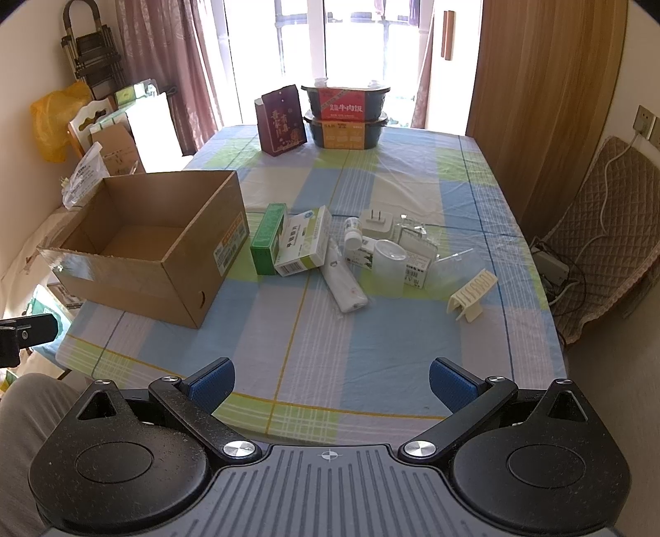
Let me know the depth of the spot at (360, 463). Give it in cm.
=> 5.5 centimetres
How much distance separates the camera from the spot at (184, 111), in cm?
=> 146.1 centimetres
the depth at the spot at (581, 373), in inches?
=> 25.5 inches
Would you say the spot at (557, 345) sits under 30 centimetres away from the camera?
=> No
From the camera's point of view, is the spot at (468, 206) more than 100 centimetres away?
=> No
